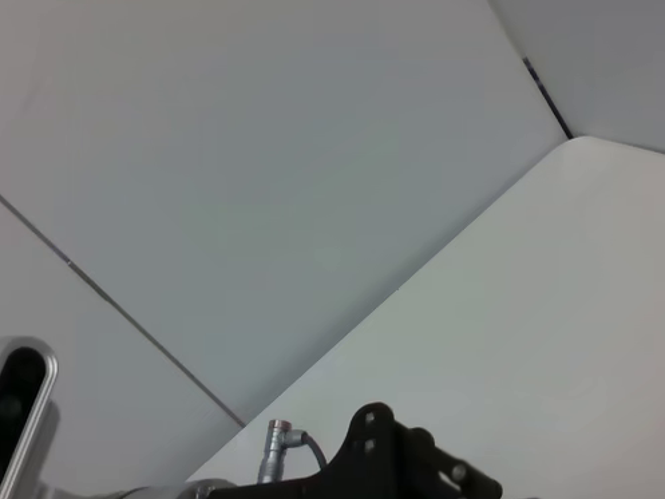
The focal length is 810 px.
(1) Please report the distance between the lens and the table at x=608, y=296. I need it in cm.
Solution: about 56.7 cm
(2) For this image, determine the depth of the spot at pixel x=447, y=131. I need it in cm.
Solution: about 72.6 cm
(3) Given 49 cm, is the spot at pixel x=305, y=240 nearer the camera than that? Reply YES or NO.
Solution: NO
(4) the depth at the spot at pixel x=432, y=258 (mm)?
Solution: about 734 mm
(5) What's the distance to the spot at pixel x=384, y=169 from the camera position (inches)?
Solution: about 28.2 in
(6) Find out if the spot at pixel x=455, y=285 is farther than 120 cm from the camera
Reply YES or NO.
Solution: NO
